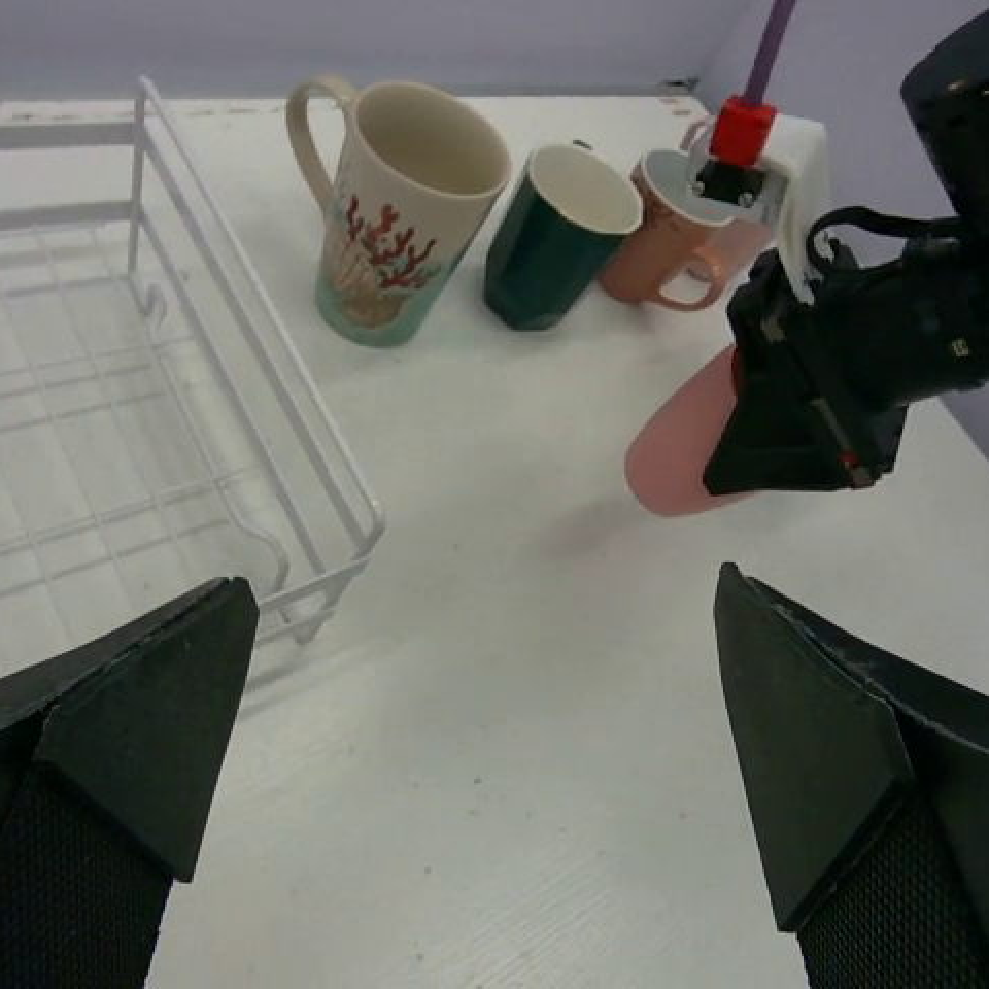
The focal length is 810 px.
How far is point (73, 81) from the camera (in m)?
0.553
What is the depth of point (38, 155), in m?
0.496
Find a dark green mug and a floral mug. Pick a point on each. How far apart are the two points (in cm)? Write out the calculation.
Dark green mug: at (573, 211), depth ≈ 52.8 cm
Floral mug: at (413, 194), depth ≈ 41.9 cm
Offset in the image plane ≈ 9.6 cm
Depth offset = 52.8 - 41.9 = 10.9 cm
Total distance = sqrt(offset in the image plane^2 + depth offset^2) = sqrt(9.6^2 + 10.9^2) = 14.5 cm
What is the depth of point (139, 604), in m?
0.388
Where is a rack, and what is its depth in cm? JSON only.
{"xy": [91, 431], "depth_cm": 42.2}
